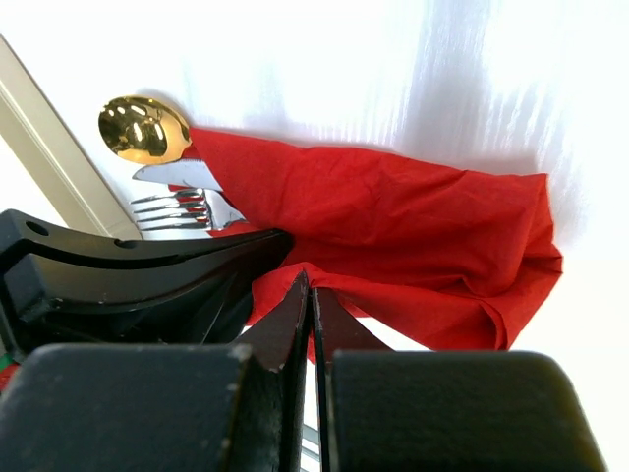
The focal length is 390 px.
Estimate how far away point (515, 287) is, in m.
0.14
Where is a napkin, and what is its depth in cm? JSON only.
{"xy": [437, 251], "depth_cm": 15.5}
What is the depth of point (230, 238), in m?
0.19
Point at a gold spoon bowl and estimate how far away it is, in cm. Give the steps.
Position in the image: (142, 130)
Opposite edges: (101, 110), (183, 151)
Size in the image = sqrt((183 - 101)^2 + (151 - 110)^2) = 92 px
Actual size ≈ 4.8 cm
Distance from the camera = focal length * actual size / size in the image = 390 * 4.8 / 92 = 20.3 cm
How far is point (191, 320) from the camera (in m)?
0.17
